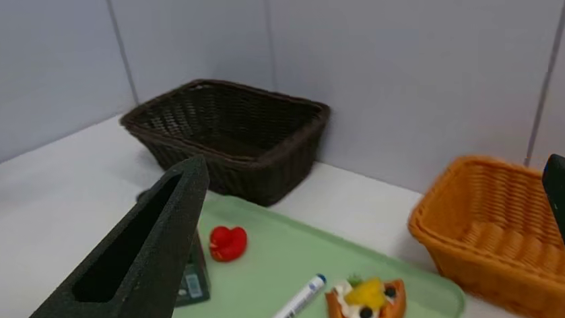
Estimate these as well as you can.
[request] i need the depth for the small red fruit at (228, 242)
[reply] 0.533 m.
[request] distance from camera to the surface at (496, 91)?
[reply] 0.504 m.
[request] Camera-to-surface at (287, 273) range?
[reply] 0.509 m.
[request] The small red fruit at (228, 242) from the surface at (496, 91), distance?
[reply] 0.370 m.
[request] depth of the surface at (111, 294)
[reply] 0.084 m.
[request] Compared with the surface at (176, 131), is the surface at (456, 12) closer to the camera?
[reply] Yes.
